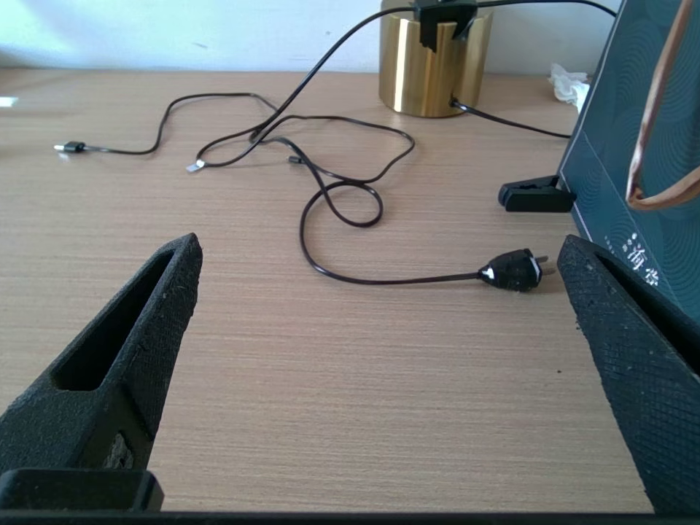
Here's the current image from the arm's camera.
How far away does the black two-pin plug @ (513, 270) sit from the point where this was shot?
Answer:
The camera is 35.0 centimeters from the black two-pin plug @ (513, 270).
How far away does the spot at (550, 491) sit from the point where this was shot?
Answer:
The camera is 26.0 centimeters from the spot at (550, 491).
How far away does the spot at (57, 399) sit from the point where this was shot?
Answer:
The camera is 7.1 centimeters from the spot at (57, 399).
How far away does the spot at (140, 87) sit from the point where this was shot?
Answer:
The camera is 59.6 centimeters from the spot at (140, 87).
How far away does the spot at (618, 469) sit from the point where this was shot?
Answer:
The camera is 26.8 centimeters from the spot at (618, 469).
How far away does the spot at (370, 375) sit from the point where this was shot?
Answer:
The camera is 31.1 centimeters from the spot at (370, 375).
